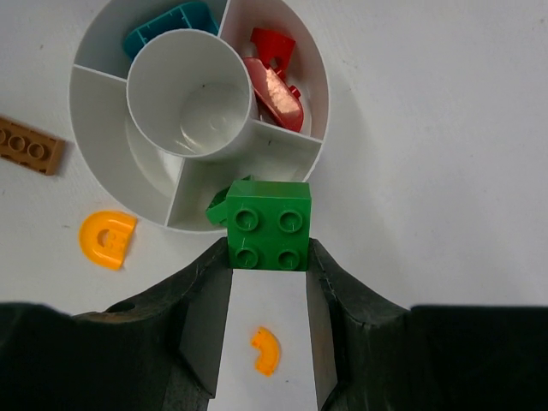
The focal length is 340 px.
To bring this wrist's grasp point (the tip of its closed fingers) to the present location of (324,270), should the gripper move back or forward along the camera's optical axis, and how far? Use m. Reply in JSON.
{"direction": "back", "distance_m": 0.047}

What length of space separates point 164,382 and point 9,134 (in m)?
0.30

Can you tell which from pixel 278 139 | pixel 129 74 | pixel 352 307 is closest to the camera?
pixel 352 307

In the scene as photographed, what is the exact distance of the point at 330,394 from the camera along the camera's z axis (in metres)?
0.07

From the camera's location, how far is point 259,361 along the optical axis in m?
0.30

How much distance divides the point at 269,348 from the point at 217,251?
206mm

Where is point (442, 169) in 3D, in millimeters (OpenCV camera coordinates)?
(139, -29, 290)

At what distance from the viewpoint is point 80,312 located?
0.30 meters

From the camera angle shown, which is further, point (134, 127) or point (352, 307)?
point (134, 127)

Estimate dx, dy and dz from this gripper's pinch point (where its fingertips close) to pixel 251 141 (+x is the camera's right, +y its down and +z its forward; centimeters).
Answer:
(-1.5, -6.1, 8.4)

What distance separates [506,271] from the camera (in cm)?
30.0

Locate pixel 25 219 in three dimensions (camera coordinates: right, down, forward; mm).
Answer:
(-220, 14, 286)

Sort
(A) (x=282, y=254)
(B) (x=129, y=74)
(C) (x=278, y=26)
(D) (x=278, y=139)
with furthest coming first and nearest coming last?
(D) (x=278, y=139), (C) (x=278, y=26), (B) (x=129, y=74), (A) (x=282, y=254)

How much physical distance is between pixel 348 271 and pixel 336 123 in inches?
5.04

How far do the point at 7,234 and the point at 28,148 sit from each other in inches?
3.13

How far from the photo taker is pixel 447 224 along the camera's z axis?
0.966 feet

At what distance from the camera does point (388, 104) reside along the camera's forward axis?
283 mm

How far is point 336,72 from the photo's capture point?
0.28 m

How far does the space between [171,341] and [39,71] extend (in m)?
0.30

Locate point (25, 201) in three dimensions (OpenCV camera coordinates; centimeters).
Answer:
(-21.9, -0.2, 28.4)

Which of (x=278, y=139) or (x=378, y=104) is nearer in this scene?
(x=278, y=139)

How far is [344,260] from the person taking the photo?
0.30 metres

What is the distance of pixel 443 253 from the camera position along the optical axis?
297 millimetres

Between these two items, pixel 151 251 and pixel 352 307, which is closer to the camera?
pixel 352 307

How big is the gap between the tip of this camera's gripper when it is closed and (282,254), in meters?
0.01

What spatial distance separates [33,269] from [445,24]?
16.11 inches

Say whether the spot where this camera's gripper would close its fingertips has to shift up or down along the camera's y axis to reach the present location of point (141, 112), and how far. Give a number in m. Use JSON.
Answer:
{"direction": "up", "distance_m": 0.065}
